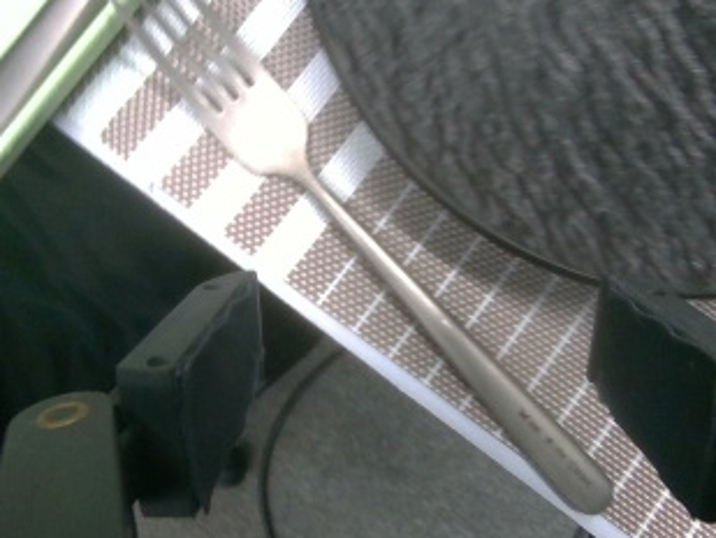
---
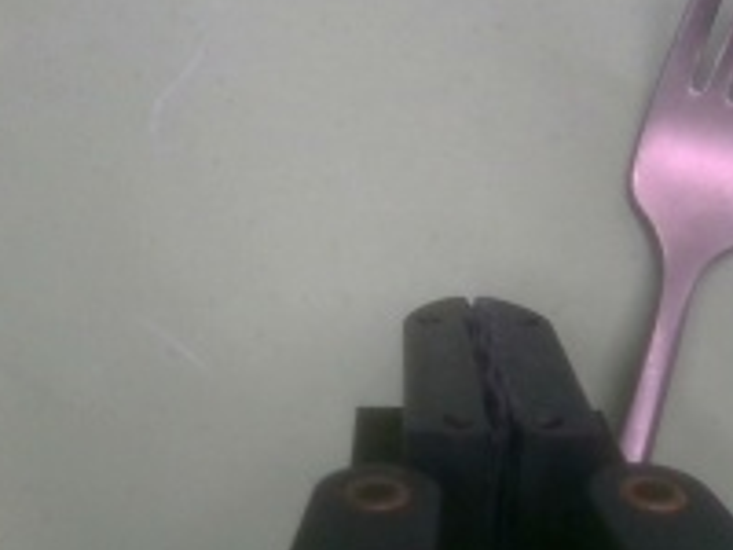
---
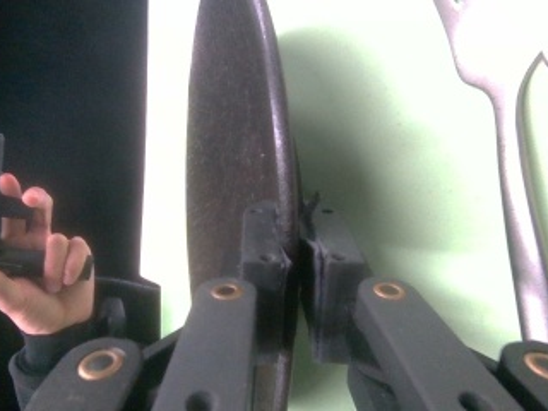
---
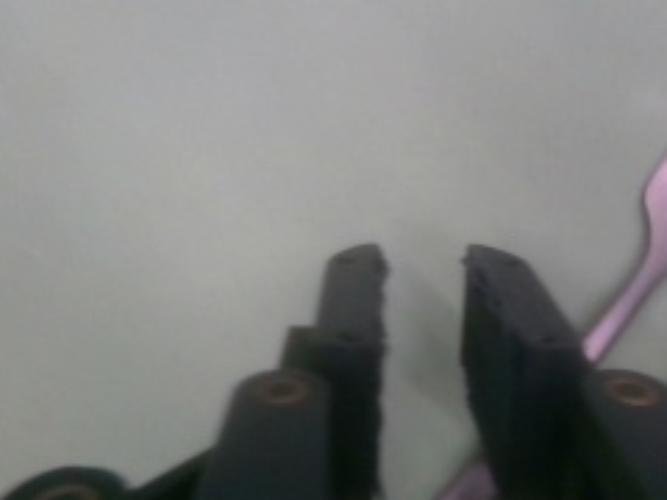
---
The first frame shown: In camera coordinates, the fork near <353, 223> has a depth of 6 inches.
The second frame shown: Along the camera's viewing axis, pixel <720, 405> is 5 inches out.
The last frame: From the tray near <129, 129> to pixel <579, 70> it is 4 inches.
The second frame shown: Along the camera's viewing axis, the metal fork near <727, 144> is 5 inches out.
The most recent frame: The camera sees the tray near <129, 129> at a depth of 6 inches.
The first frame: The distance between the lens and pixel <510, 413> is 6 inches.
